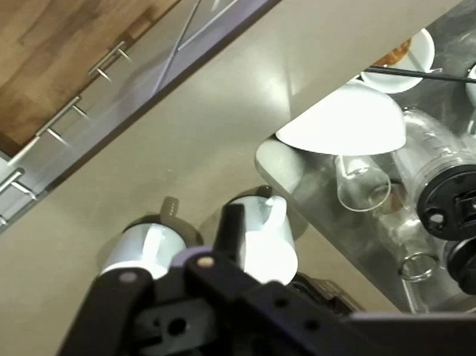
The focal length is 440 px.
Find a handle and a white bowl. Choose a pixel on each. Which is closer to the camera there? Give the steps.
Handle: at (278, 214), depth ≈ 41.6 cm
White bowl: at (389, 83), depth ≈ 53.8 cm
Comparison: 41.6 < 53.8
Closer: handle
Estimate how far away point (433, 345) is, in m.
0.09
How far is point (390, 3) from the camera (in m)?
0.37
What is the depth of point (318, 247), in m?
0.53
